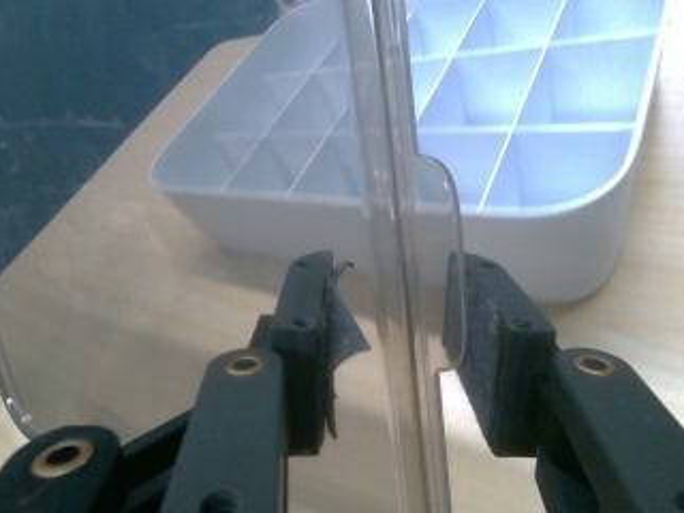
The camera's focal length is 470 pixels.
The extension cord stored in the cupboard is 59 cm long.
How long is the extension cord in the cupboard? 59 cm
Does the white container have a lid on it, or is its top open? Its top is open
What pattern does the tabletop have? Light wood grain
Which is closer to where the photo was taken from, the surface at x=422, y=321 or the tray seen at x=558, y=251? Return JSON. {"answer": "surface at x=422, y=321"}
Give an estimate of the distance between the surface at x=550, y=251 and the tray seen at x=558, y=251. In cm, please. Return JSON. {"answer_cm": 0.4}
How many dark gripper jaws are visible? There are two dark gripper jaws.
